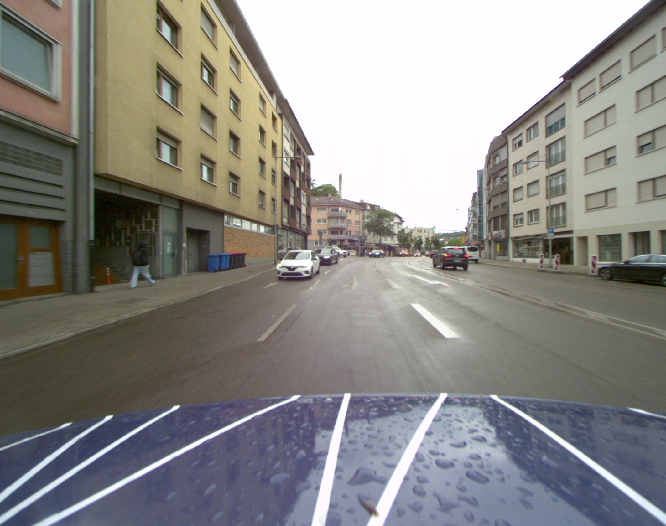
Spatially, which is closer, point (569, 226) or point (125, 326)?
point (125, 326)

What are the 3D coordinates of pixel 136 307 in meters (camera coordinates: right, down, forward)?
(-5.62, 1.26, 8.57)

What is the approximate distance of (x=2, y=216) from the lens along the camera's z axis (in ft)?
25.3

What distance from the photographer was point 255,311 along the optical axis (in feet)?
26.1

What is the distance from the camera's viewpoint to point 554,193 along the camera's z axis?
25.0m

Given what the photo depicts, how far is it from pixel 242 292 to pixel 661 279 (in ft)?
57.7

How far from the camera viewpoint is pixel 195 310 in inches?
328

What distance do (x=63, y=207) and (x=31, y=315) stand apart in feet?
11.6

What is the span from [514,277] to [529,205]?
17.6 meters

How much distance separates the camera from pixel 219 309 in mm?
8393

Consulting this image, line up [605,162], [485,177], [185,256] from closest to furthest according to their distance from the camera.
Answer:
1. [185,256]
2. [605,162]
3. [485,177]

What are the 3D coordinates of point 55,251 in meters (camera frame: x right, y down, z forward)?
(-8.49, -0.38, 9.24)

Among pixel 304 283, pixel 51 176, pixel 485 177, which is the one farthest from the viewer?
pixel 485 177

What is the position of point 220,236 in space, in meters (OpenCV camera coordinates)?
(-7.14, -1.75, 18.63)

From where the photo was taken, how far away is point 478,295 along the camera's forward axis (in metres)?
9.43

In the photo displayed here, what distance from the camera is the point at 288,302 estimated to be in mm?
8995

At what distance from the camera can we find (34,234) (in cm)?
872

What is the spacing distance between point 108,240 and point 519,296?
1758 cm

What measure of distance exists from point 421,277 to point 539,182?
21.9 m

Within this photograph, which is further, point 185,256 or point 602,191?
point 602,191

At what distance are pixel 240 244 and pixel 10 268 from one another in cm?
1344

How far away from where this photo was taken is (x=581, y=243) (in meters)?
22.3

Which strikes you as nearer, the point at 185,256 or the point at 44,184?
the point at 44,184
